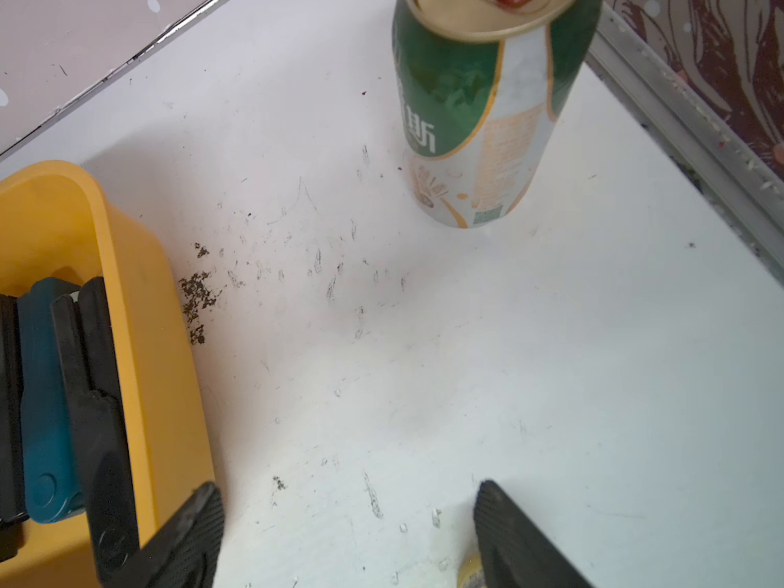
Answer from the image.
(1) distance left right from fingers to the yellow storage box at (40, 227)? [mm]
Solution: left 197 millimetres
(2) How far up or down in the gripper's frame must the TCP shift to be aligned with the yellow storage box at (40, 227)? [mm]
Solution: up 29 millimetres
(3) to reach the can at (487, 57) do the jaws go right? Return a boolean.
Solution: true
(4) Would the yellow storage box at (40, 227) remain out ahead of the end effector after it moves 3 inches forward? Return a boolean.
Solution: true
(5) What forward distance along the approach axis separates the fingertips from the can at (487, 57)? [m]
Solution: 0.056 metres
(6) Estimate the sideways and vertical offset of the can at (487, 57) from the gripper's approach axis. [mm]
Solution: right 38 millimetres / up 102 millimetres
